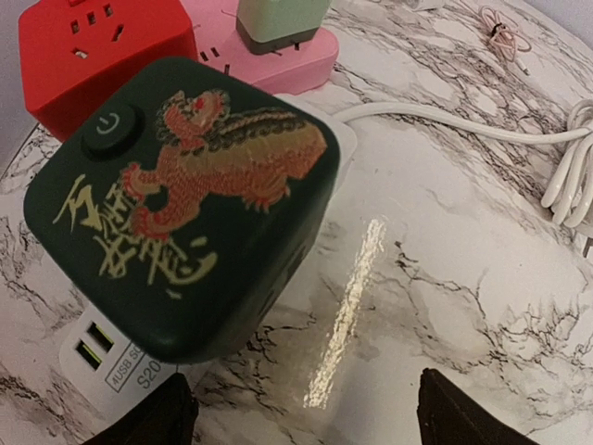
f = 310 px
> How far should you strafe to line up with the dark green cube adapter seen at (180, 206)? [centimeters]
2.4cm to the left
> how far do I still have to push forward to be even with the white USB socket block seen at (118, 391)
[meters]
0.008m
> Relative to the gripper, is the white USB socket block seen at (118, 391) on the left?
Yes
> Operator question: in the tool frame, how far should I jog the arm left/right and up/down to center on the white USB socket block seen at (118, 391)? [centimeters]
8.4cm to the left / 2.5cm down
